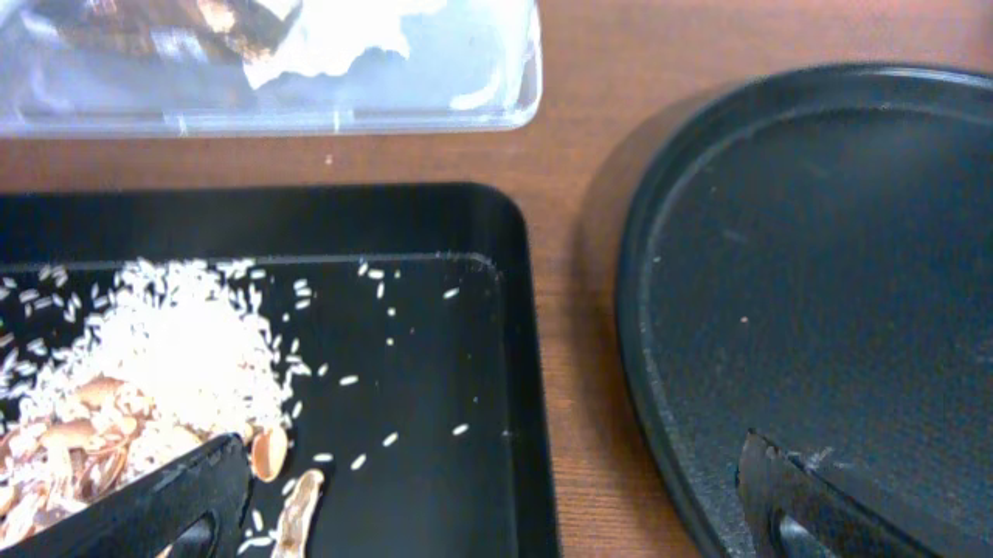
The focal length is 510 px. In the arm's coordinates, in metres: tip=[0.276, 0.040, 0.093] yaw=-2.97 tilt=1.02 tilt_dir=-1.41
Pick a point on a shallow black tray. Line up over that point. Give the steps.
Shallow black tray: pixel (446, 496)
Where the gripper would land: (491, 524)
Gap right in the picture ≈ -0.017 m
Gap up in the picture ≈ 0.010 m
Picture right, in the arm's axes = (cos(yaw), sin(yaw)) = (cos(-2.97), sin(-2.97)) = (-0.985, -0.171)
Picture up, in the arm's axes = (-sin(yaw), cos(yaw)) = (0.171, -0.985)
Move = gap right × picture right + gap up × picture up = -0.017 × (-0.985, -0.171) + 0.010 × (0.171, -0.985) = (0.018, -0.007) m
New position = tip + move = (0.276, 0.040) + (0.018, -0.007) = (0.294, 0.033) m
Distance to move = √(0.018² + (-0.007)²) = 0.019 m
Lined up before moving (within 0.02 m)? 0.019 < 0.02, so yes
